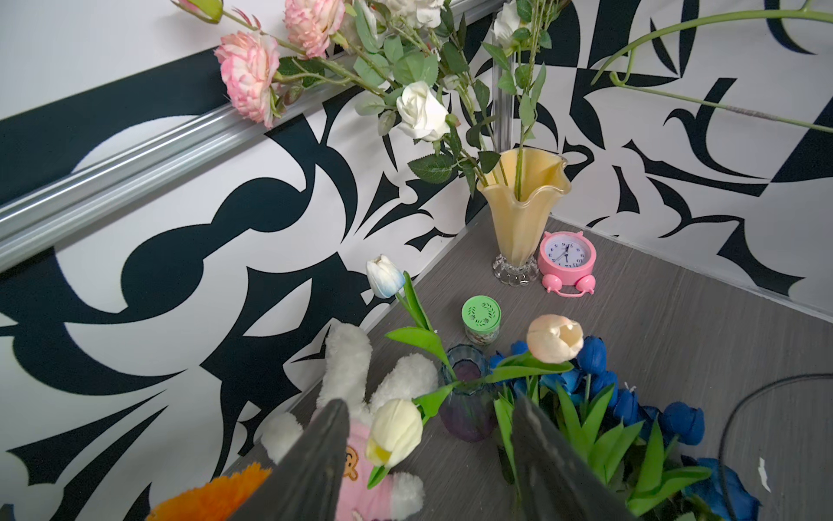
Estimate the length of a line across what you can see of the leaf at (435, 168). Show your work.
Physical span ≈ 5.0 cm
Edges: (411, 168), (451, 169)
Span in the image = sqrt((451 - 411)^2 + (169 - 168)^2) = 40 px
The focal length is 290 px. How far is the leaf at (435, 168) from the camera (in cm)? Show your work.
Distance = focal length * physical span / span in the image = 290 * 5.0 / 40 = 36.2 cm
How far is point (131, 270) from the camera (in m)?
0.298
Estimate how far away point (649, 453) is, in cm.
33.9
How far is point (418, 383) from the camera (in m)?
0.409
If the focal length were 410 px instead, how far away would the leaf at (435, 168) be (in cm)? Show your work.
Distance = focal length * physical span / span in the image = 410 * 5.0 / 40 = 51.2 cm
